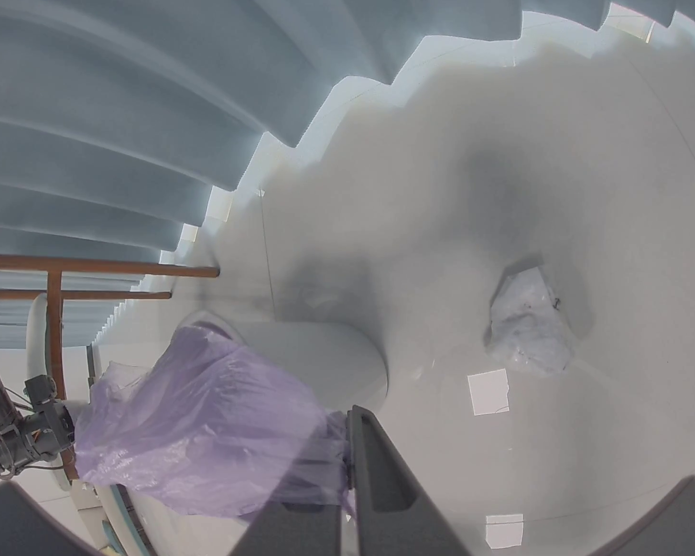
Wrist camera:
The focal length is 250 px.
### If I'm looking through this camera, how far away is the spot at pixel <546, 448>?
A: 22.4 centimeters
B: 37.8 centimeters
A

### Which has the larger depth value, the spot at pixel <578, 224> or the spot at pixel <389, 131>?
A: the spot at pixel <578, 224>
B: the spot at pixel <389, 131>
B

### Estimate, in the real 3D scene, the distance from the spot at pixel <386, 414> to the spot at pixel <435, 412>.
A: 3.9 centimeters
B: 7.9 centimeters
C: 1.9 centimeters
B

